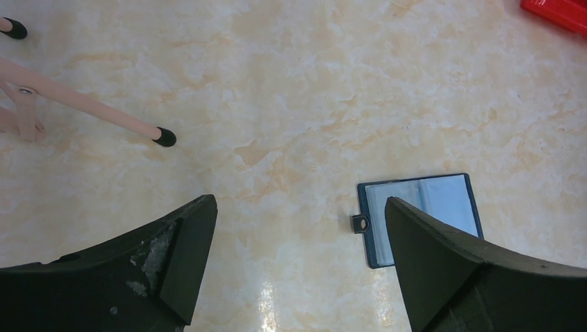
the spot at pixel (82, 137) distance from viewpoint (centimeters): 33.9
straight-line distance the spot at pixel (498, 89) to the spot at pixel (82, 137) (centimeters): 55.9
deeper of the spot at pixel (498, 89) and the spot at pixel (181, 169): spot at pixel (498, 89)
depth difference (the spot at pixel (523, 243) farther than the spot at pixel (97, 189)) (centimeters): 6.6
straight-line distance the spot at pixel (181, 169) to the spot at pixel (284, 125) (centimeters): 13.5
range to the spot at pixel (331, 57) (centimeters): 40.7
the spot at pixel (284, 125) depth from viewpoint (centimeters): 37.8
